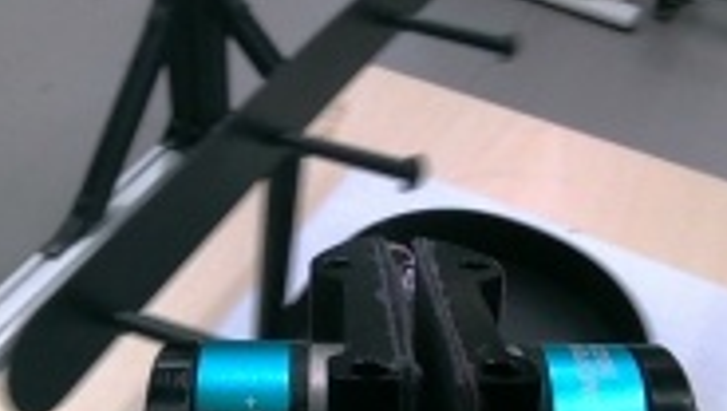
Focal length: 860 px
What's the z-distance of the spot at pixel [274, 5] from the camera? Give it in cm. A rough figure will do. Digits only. 186
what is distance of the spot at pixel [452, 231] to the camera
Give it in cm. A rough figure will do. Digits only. 43
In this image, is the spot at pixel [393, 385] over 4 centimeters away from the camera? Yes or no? Yes
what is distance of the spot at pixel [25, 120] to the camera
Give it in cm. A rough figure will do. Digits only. 151
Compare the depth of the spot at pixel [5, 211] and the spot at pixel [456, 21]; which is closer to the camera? spot at pixel [5, 211]
